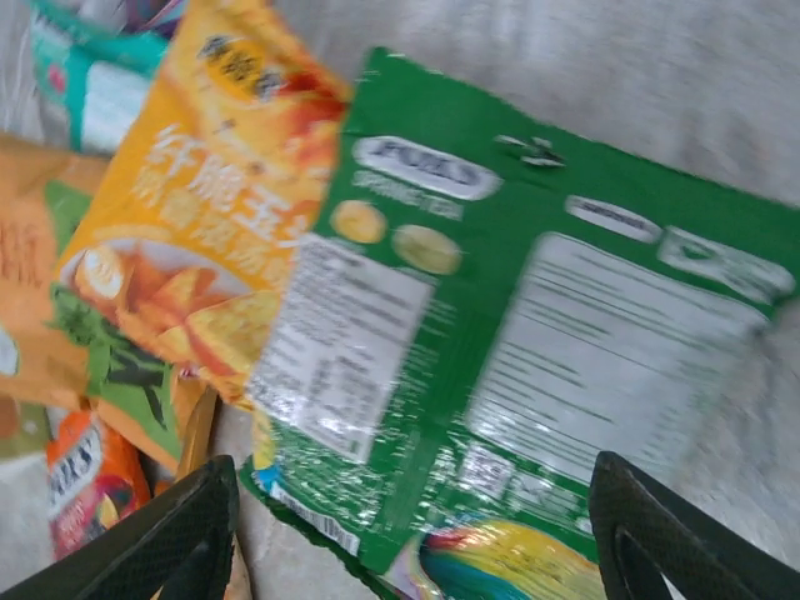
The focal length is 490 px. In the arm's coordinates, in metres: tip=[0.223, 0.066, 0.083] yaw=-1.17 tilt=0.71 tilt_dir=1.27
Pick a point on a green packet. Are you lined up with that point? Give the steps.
Green packet: at (563, 338)
Spot straight below the gripper: (505, 426)
Offset right in the picture ≈ 0.013 m
Offset up in the picture ≈ 0.024 m
Picture right, in the arm's axes = (cos(yaw), sin(yaw)) = (cos(-1.17), sin(-1.17)) = (0.390, -0.921)
Picture up, in the arm's axes = (-sin(yaw), cos(yaw)) = (0.921, 0.390)
Move = offset right · picture right + offset up · picture up = 0.013 · (0.390, -0.921) + 0.024 · (0.921, 0.390) = (0.027, -0.003) m
Target = tip + move = (0.223, 0.066) + (0.027, -0.003) = (0.250, 0.063) m
Length of the move = √(0.027² + (-0.003)²) = 0.027 m
Lined up (within 0.02 m)? 0.027 ≥ 0.02, so no
